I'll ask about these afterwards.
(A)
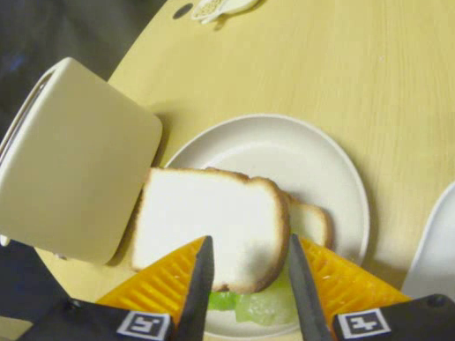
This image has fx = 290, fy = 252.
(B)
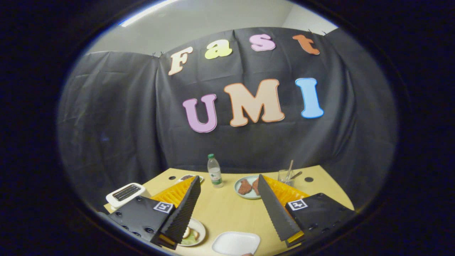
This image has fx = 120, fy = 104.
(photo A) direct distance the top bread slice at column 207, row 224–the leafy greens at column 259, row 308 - 3 inches.
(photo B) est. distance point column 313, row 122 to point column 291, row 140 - 8 inches.
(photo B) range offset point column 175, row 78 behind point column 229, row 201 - 15 inches.
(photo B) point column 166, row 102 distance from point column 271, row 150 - 39 inches.
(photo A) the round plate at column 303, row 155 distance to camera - 9 inches.
